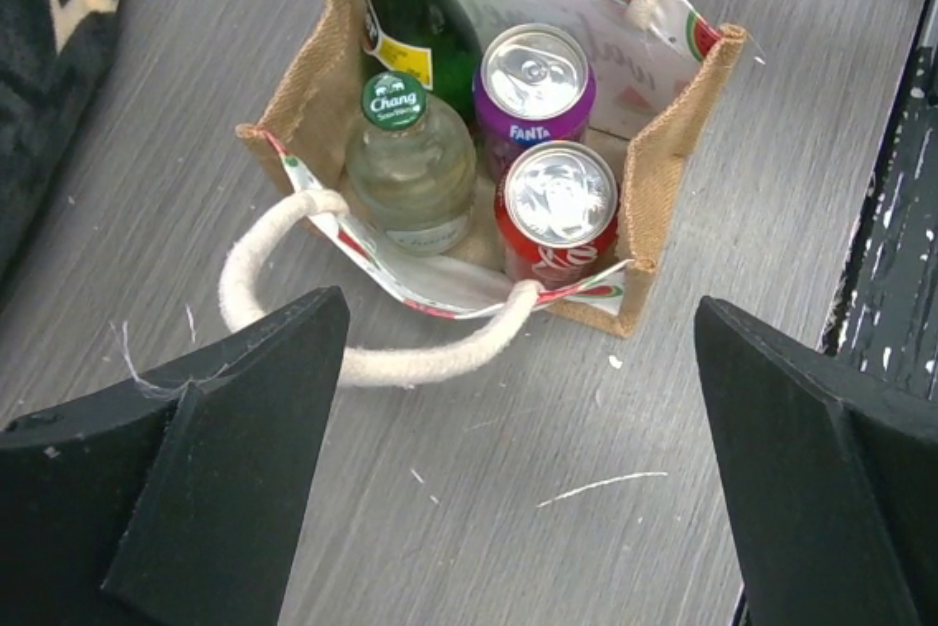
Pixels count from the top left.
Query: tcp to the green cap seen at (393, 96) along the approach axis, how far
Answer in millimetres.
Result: Approximately 126 millimetres.
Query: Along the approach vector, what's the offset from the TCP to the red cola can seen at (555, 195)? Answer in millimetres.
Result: Approximately 127 millimetres.
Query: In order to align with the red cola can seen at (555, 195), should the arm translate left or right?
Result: Right.
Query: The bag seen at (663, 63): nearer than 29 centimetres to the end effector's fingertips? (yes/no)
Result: Yes.
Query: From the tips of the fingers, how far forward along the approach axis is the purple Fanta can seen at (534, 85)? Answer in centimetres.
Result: Approximately 18.0 centimetres.
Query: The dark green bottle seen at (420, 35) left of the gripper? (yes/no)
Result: Yes.
